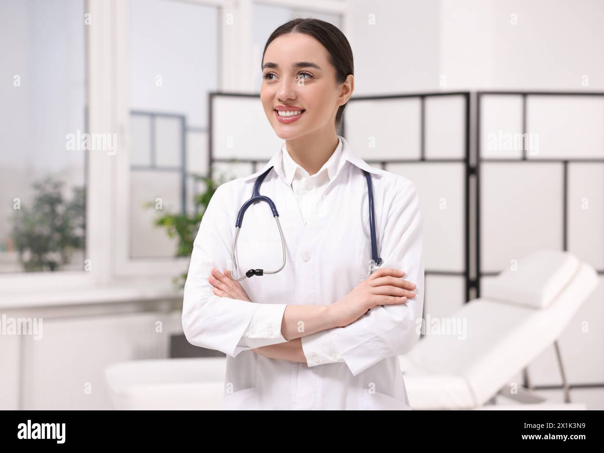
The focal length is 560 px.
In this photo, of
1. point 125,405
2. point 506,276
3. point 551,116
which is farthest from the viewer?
point 551,116

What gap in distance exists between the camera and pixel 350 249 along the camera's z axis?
3.76 feet

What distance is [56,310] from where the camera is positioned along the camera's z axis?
10.5 ft

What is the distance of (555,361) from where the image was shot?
3.26 metres

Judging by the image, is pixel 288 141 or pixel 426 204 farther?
pixel 426 204

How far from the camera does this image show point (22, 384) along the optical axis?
3.10 metres

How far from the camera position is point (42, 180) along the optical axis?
333 centimetres

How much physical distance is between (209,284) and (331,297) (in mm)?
258

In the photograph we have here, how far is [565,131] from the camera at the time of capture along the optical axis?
313 cm

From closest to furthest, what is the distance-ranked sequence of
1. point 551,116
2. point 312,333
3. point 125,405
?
1. point 312,333
2. point 125,405
3. point 551,116

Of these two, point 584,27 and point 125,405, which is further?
point 584,27

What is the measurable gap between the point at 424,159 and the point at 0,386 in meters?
2.69

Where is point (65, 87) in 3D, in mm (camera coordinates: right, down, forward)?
(-1426, -836, 3380)

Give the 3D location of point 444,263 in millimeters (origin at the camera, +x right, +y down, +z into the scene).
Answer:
(833, 218, 3274)

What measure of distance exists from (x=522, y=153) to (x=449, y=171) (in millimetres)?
412

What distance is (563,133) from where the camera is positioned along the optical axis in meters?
3.13

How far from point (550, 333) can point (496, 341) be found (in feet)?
0.74

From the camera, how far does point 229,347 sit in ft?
3.64

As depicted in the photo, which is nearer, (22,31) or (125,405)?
(125,405)

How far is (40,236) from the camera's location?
336cm

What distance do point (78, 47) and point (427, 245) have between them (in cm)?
243

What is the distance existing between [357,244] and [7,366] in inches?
105

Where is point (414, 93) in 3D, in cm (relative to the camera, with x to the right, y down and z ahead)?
(66, -78, 328)
